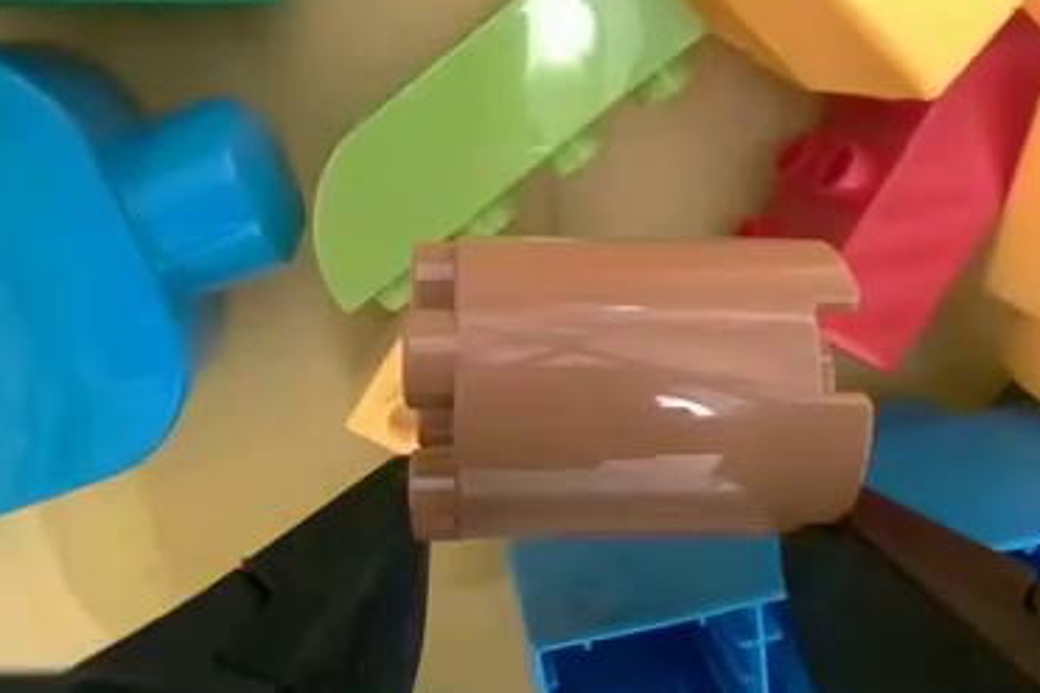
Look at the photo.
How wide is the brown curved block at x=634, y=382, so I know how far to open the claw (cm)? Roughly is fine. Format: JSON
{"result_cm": 3}
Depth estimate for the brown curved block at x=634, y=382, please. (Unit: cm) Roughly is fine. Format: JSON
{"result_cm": 8}
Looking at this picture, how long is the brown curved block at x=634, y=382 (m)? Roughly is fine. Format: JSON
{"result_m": 0.04}
